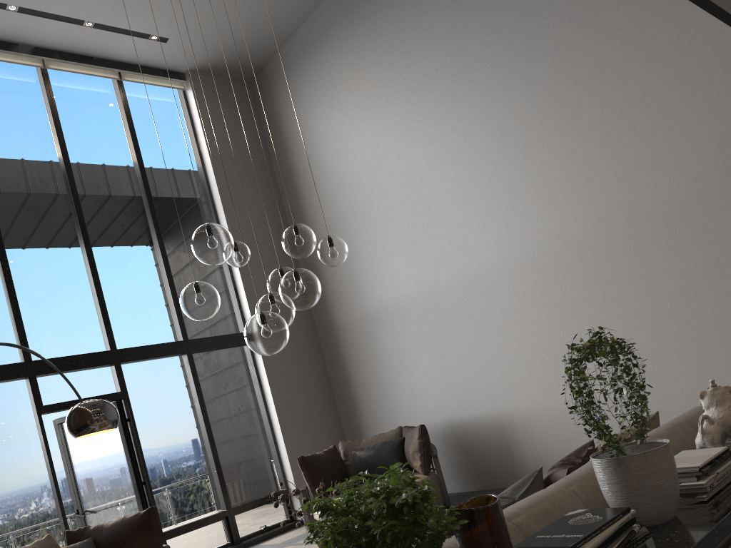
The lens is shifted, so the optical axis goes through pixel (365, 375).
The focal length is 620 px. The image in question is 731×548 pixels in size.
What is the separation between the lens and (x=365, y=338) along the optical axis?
7783 millimetres

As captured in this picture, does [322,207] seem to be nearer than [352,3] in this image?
No

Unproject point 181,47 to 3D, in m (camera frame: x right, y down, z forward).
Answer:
(-2.21, -3.95, 7.52)

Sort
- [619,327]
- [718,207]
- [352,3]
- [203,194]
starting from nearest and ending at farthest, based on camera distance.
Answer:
1. [718,207]
2. [619,327]
3. [352,3]
4. [203,194]

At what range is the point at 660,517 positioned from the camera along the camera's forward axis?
1678mm

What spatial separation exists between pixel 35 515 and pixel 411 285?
454cm

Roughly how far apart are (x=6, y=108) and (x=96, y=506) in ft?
14.5

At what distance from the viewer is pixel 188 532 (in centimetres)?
699

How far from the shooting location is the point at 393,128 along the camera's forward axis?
271 inches

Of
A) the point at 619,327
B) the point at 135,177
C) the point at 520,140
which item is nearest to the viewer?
the point at 619,327

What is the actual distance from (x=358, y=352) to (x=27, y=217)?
3972mm

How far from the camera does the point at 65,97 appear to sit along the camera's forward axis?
716 cm

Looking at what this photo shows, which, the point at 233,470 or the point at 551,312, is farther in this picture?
the point at 233,470

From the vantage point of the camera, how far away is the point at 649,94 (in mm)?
4930

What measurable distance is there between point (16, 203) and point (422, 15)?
4.65 meters

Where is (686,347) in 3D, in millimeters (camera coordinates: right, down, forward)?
(2585, -224, 5034)

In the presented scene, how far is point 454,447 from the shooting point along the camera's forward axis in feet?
23.0

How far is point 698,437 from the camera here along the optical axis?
219 centimetres

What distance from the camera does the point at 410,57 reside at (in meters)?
6.56

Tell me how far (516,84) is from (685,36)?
1472 mm

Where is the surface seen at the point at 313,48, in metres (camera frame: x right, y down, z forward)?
(-0.63, -3.98, 7.61)

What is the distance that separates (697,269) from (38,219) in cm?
640
